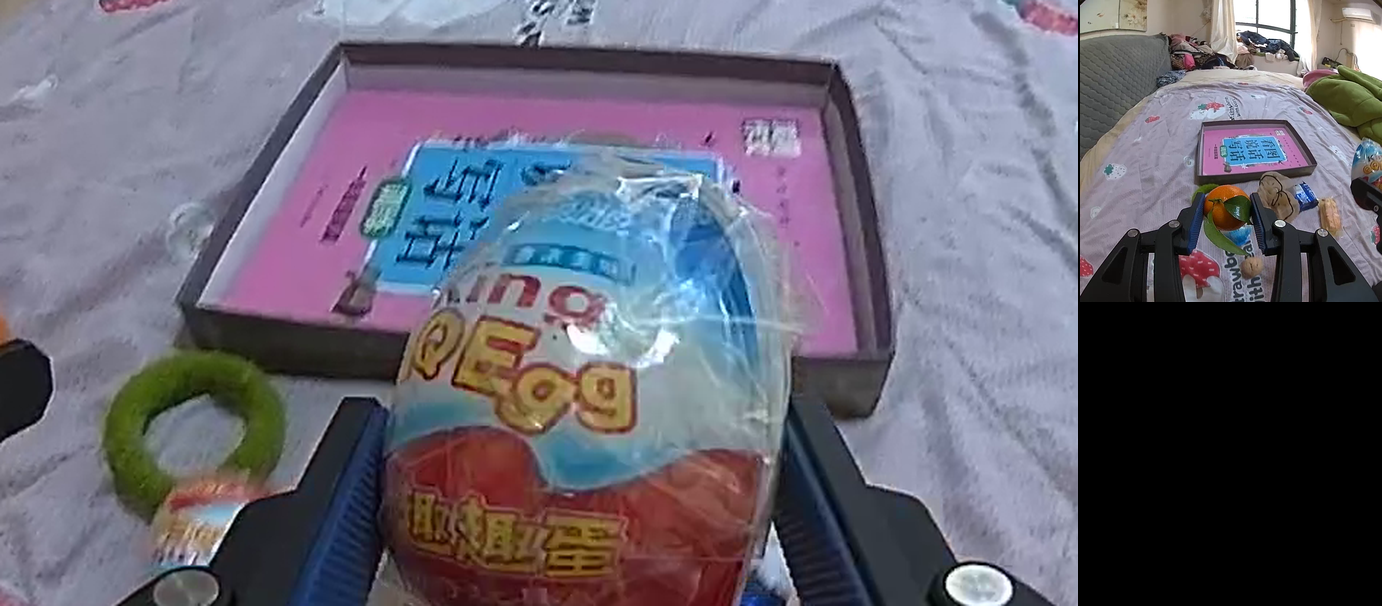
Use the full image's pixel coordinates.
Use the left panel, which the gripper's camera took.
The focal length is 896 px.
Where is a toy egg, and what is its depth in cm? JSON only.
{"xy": [594, 450], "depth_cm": 9.0}
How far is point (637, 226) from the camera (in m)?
0.109
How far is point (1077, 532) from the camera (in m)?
0.276
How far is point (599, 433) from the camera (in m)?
0.090
